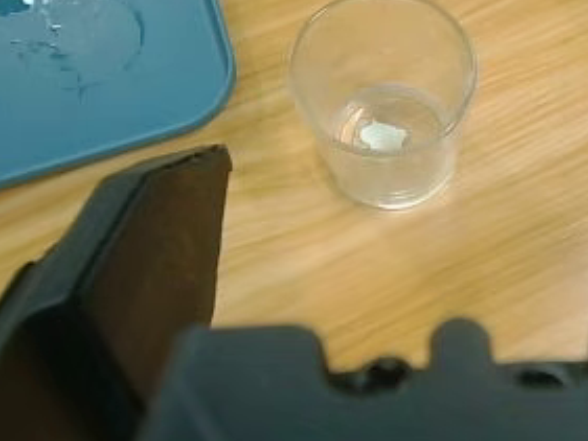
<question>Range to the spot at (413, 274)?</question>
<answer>29.3 cm</answer>
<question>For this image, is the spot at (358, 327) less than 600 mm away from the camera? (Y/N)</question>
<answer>Y</answer>
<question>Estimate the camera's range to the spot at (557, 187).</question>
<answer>29.0 cm</answer>
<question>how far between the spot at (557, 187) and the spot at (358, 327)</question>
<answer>12.0 cm</answer>
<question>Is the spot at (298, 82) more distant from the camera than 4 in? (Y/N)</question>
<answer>Y</answer>
